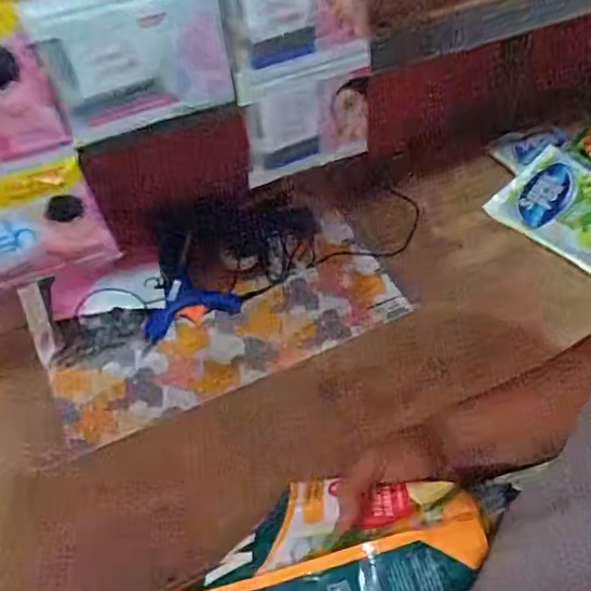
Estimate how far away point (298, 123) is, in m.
0.477
